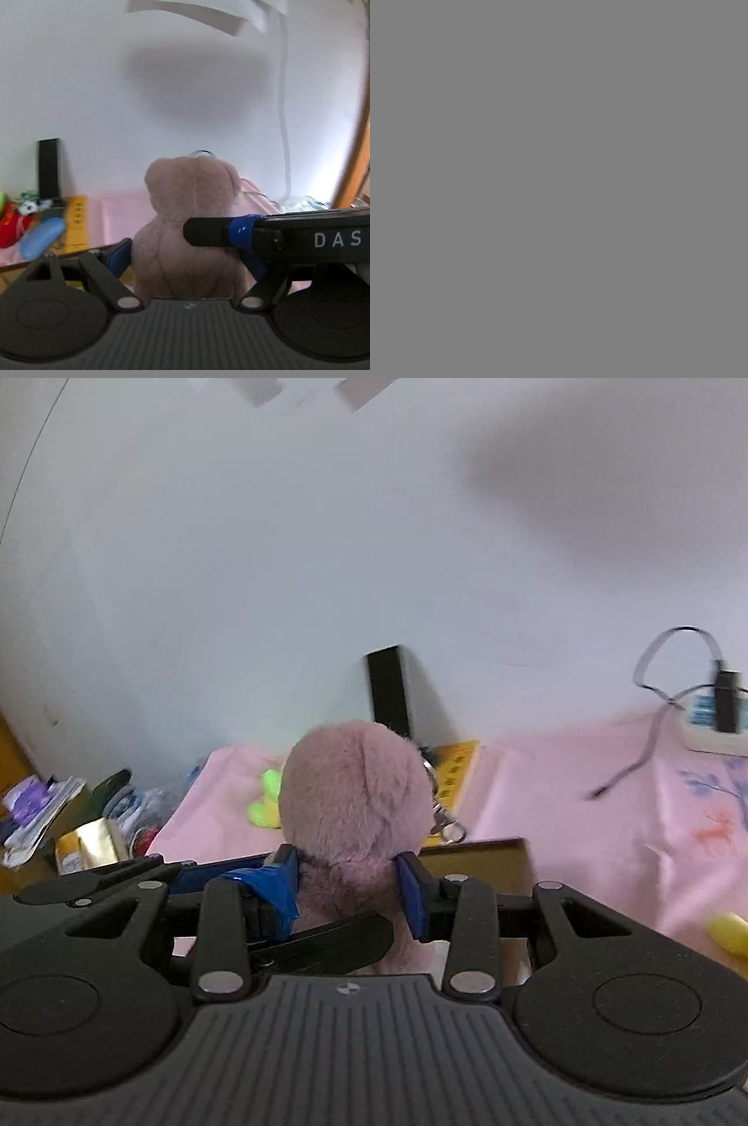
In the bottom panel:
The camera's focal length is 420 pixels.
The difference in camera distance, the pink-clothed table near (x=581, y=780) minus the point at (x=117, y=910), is 43.9 cm.
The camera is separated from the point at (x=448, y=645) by 62.4 cm.
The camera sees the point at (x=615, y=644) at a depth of 51.1 cm.
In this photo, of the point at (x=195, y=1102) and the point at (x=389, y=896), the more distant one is the point at (x=389, y=896).
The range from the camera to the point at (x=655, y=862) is 35.2 cm.
